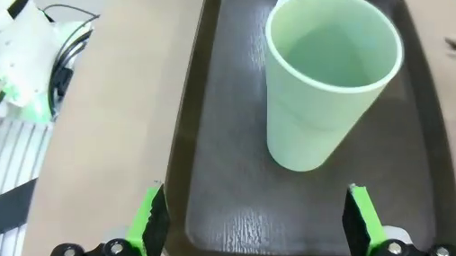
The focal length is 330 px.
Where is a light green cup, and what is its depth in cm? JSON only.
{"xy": [334, 50], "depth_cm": 25.1}
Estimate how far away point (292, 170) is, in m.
0.31
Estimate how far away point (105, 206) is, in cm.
28.8
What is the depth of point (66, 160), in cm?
31.3
